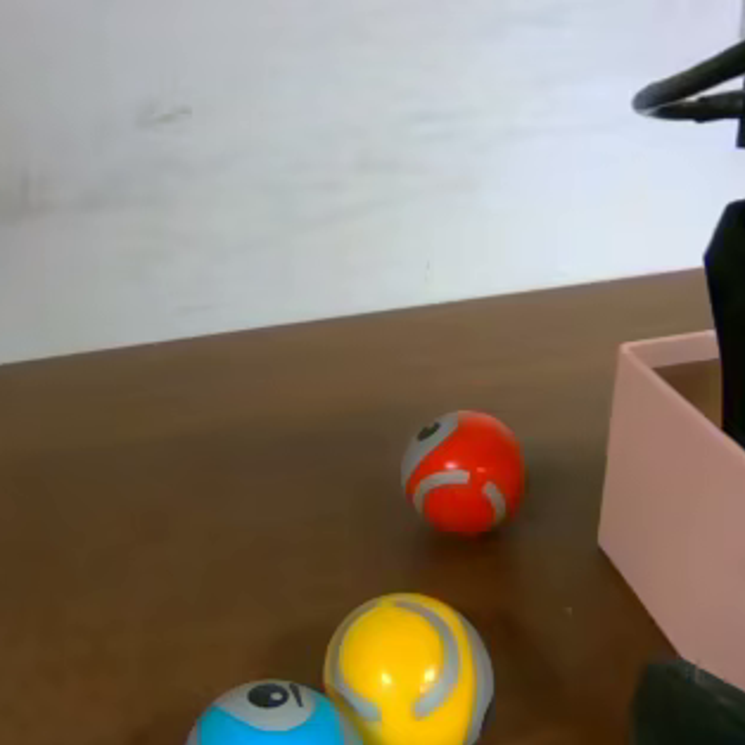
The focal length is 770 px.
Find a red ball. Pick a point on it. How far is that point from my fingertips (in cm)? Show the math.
Where the fingertips would meet: pixel (264, 701), depth ≈ 9.5 cm
Red ball: pixel (461, 470), depth ≈ 34.9 cm
Ahead = object depth - fingertip depth = 34.9 - 9.5 = 25.4 cm
Right of the fingertips ≈ 8.7 cm
Down from the fingertips ≈ -1.5 cm
Straight-line distance = sqrt(ahead^2 + right^2 + down^2) = sqrt(25.4^2 + 8.7^2 + (-1.5)^2) = 26.9 cm
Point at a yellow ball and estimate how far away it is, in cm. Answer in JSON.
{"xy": [406, 656], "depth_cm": 25.0}
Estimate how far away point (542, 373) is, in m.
0.51
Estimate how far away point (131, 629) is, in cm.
35.2
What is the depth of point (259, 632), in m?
0.34
